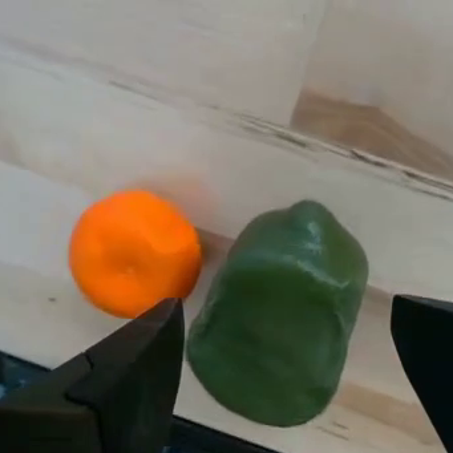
Starting from the current fingertip position, how should the arm move in the gripper frame to reach the green fruit at column 270, row 334?
0.2 inches left, 0.4 inches down and 0.2 inches forward from the fingertips.

